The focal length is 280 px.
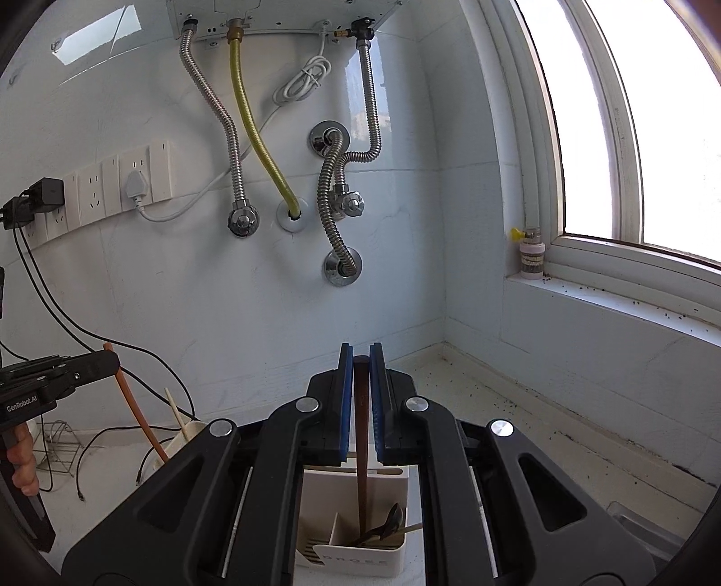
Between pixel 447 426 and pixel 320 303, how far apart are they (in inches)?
15.71

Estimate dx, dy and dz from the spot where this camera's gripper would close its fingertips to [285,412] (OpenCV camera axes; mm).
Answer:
(-23, 1, -54)

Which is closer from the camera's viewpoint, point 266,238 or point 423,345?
point 266,238

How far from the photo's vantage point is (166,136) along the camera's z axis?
0.287m

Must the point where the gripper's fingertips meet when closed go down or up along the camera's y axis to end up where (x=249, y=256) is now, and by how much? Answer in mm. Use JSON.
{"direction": "up", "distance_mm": 82}

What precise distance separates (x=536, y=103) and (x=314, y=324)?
0.546 m

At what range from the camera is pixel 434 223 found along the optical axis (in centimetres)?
51.7

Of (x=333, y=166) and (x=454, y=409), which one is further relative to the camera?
(x=454, y=409)

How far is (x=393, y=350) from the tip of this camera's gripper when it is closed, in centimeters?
42.8

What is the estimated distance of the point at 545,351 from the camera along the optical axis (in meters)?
0.358

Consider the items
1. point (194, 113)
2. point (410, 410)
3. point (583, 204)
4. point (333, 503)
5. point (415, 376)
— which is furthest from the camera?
point (415, 376)

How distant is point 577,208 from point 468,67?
0.992 feet

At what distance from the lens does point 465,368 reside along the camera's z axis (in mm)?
532

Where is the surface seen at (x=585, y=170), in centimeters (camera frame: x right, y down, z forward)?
(36.5, -18.9, 30.9)

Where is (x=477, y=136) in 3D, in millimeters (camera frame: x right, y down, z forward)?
(196, -251, 387)

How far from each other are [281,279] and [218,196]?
0.160 m

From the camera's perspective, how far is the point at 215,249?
0.366 m

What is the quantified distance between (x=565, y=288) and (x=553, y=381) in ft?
0.489

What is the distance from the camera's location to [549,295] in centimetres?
34.1

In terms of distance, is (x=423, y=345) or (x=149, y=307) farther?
(x=423, y=345)

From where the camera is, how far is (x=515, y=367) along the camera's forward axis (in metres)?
0.421

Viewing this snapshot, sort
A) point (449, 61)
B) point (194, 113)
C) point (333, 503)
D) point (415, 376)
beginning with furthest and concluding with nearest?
point (415, 376) → point (449, 61) → point (194, 113) → point (333, 503)

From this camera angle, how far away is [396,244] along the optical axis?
49.2 centimetres

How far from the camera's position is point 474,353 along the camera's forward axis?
51.7cm

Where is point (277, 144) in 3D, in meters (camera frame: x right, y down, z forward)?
(-0.125, -0.213, 0.365)

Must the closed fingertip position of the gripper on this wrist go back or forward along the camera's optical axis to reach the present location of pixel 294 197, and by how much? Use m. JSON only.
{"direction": "forward", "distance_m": 0.241}

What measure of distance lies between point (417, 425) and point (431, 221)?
485mm
